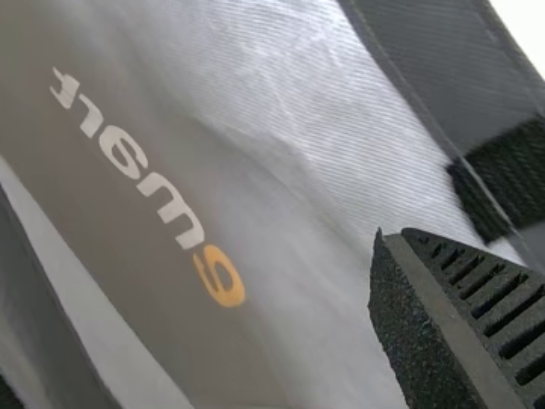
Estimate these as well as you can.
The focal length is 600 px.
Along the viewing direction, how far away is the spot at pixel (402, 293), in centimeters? 10.2
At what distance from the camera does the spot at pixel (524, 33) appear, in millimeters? 451
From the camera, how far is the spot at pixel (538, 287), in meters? 0.093
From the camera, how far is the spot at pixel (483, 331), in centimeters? 8.7
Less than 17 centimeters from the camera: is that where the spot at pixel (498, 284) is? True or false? True
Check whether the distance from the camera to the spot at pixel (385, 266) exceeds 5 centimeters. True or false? True
